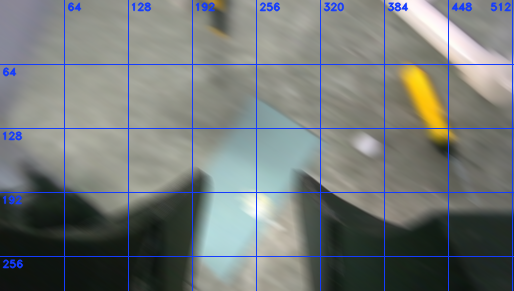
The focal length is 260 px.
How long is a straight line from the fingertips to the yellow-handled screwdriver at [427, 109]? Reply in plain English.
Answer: I estimate 0.216 m.
